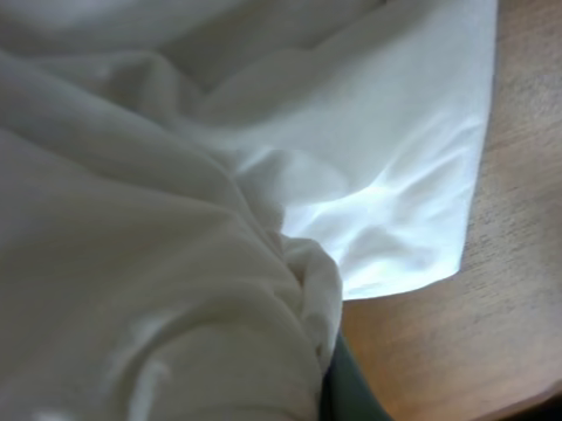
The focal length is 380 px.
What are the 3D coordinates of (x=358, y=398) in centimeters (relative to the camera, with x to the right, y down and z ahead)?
(1.2, 3.0, 6.0)

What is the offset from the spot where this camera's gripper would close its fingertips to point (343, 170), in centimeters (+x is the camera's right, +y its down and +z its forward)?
(1.9, -5.1, 6.1)

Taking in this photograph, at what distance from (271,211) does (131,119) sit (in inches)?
2.48

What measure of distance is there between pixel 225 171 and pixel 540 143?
5.63 inches

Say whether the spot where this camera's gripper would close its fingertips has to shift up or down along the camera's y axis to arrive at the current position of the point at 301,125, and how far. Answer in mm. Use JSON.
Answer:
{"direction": "up", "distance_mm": 66}

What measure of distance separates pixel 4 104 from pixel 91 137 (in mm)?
29

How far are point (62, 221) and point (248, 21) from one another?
0.098 meters

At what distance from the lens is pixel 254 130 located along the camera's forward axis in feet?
0.477

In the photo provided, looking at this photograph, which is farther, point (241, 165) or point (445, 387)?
point (445, 387)

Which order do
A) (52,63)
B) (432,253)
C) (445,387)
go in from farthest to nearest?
(445,387) > (432,253) > (52,63)

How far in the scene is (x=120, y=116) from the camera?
0.465ft

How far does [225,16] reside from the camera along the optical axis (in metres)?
0.131

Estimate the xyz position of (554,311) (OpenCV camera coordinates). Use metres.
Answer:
(0.174, 0.064, 0.225)

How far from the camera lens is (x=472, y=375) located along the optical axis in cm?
24.7

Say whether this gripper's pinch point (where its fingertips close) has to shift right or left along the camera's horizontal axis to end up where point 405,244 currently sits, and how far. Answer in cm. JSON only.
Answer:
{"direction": "right", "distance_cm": 5.4}

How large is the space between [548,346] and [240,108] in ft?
0.843

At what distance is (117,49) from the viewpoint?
13.4 centimetres

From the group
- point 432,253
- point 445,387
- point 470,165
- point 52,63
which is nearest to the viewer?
point 52,63

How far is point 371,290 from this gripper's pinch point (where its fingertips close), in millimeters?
107

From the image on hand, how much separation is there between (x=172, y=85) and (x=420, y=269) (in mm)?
143

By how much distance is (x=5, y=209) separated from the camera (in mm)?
145

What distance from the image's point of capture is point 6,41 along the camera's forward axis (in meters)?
0.130

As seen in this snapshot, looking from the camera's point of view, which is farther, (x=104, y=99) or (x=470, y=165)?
(x=470, y=165)

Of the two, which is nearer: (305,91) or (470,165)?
(305,91)

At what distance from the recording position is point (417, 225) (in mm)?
176

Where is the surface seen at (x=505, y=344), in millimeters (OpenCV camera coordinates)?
(146, 88, 235)

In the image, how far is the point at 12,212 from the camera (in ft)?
0.477
